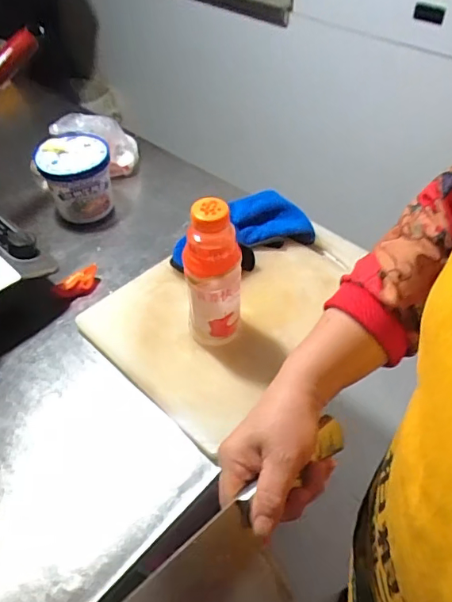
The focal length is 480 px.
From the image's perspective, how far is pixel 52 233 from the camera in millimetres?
802

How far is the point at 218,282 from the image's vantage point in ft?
1.75

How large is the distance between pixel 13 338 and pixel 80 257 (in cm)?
16.8

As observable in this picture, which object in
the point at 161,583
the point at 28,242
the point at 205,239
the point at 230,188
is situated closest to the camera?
the point at 161,583

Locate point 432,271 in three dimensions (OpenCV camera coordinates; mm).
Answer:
(165, -24, 382)

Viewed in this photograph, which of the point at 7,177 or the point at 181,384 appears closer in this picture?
the point at 181,384

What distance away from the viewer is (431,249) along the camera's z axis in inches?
15.01

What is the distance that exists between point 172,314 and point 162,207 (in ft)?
0.81

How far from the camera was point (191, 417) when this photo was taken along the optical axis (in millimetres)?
551

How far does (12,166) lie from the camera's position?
1004mm

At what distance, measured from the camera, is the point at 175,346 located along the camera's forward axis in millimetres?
622

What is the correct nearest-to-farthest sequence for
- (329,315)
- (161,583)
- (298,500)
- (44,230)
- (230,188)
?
(161,583) → (298,500) → (329,315) → (44,230) → (230,188)

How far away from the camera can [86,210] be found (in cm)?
79.7

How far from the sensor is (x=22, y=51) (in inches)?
29.33

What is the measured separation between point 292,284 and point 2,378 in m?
0.41

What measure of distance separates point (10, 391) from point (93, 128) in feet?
1.59

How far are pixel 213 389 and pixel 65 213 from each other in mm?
419

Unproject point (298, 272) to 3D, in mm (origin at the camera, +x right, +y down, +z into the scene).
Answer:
(109, -42, 717)

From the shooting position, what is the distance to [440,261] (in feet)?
1.25

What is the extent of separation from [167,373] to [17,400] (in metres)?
0.19

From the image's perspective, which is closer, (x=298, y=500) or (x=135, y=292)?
(x=298, y=500)

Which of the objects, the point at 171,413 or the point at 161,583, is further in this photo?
the point at 171,413

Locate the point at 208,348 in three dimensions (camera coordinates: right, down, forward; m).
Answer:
(-0.023, 0.061, 0.611)
